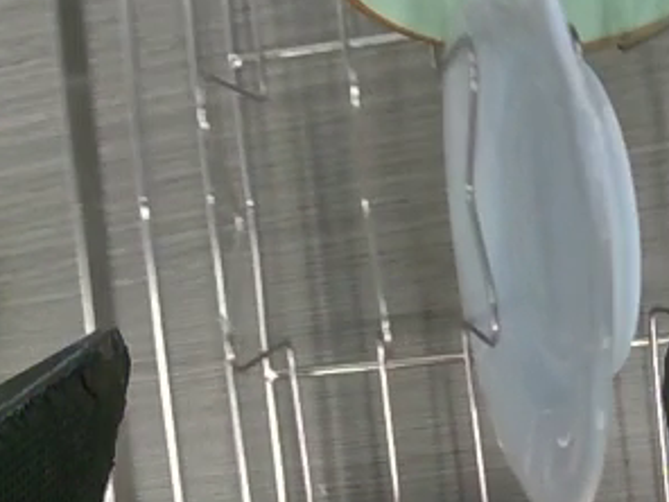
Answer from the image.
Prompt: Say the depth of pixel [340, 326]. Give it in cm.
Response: About 32.8 centimetres.

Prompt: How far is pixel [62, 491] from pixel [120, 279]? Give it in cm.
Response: 22.8 centimetres or so.

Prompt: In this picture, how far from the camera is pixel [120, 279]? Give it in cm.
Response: 34.7 centimetres or so.

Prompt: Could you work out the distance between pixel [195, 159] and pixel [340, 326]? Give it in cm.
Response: Around 8.3 centimetres, point to point.

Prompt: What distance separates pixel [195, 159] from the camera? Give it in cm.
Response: Pixel [195, 159] sits about 33.8 centimetres away.

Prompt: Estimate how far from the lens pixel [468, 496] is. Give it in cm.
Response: About 32.0 centimetres.

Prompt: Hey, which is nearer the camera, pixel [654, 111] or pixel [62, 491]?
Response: Pixel [62, 491], by the look of it.

